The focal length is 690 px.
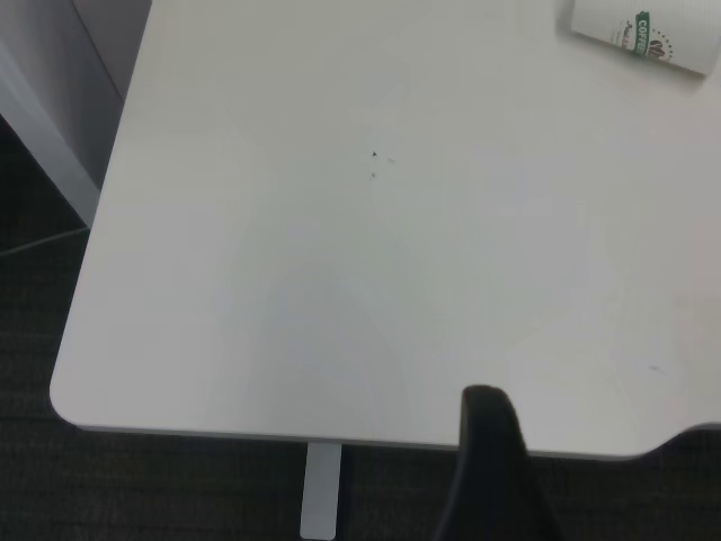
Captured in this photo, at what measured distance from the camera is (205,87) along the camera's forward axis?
610mm

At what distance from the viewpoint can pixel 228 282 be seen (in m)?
0.525

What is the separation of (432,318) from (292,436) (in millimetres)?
130

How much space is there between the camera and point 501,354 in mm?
491

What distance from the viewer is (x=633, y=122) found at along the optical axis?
1.885 feet

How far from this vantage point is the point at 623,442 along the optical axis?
46.2 cm

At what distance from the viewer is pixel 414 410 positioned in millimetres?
476

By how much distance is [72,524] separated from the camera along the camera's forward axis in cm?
131.8

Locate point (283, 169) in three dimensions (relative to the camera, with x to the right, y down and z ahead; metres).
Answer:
(-0.070, -0.090, 0.568)

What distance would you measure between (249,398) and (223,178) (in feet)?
0.620

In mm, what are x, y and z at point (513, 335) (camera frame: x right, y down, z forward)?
(104, 41, 497)

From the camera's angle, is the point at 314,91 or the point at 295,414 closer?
the point at 295,414

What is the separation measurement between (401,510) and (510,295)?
88.4cm

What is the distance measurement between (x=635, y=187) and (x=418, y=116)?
18.5 centimetres

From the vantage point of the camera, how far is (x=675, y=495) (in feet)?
4.197

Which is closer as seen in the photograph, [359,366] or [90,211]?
[359,366]

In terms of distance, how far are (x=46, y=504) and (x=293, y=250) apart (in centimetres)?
107.6

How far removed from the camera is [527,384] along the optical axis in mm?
481

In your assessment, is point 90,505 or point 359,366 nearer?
point 359,366

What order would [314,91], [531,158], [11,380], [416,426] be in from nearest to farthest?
1. [416,426]
2. [531,158]
3. [314,91]
4. [11,380]

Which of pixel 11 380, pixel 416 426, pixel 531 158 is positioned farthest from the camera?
pixel 11 380

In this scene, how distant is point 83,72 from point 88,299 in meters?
0.418

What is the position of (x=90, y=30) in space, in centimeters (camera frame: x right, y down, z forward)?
(-40.6, -36.3, 102.0)
